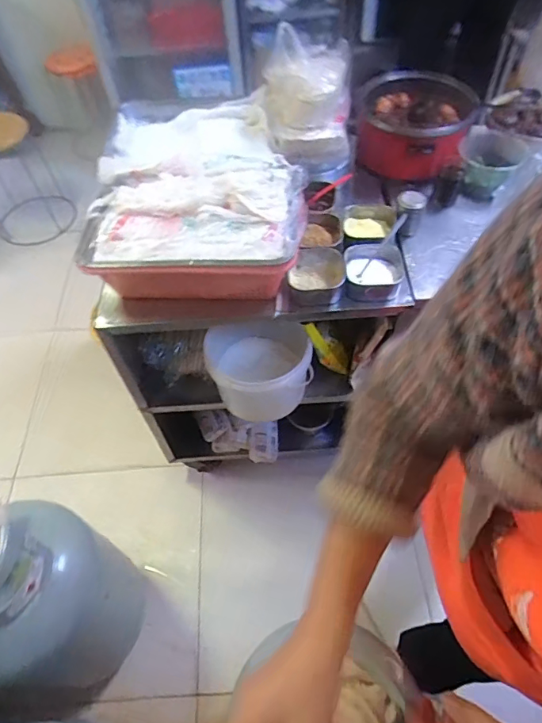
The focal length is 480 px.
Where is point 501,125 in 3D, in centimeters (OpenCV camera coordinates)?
(49.6, -50.7, 102.6)

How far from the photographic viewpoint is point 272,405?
107.1 centimetres

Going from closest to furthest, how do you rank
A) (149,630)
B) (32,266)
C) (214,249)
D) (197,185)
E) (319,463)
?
(214,249) → (197,185) → (149,630) → (319,463) → (32,266)

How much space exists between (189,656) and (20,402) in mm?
890

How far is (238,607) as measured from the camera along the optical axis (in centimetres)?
128.0

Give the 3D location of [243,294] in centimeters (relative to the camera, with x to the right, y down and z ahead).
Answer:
(-5.1, -12.5, 88.9)

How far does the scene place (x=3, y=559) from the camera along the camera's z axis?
29.80 inches

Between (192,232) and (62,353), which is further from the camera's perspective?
(62,353)

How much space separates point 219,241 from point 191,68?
1.580 m

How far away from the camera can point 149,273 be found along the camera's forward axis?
2.687 ft

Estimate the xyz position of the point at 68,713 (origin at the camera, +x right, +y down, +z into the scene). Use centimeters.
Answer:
(-46.9, 81.5, 110.5)

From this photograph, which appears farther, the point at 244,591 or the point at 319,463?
the point at 319,463

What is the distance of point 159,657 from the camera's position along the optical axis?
119.2cm

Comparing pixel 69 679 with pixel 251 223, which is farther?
pixel 69 679

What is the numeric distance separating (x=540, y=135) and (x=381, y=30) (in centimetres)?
142.9

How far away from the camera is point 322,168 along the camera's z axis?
1.003m

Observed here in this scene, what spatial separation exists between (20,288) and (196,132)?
1.354 metres

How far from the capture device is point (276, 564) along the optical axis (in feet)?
4.424

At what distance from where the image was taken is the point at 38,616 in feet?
2.869

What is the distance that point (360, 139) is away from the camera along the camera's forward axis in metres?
0.968

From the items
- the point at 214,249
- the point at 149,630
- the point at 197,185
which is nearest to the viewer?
the point at 214,249

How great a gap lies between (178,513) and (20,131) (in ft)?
5.618

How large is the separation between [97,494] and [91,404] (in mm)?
272
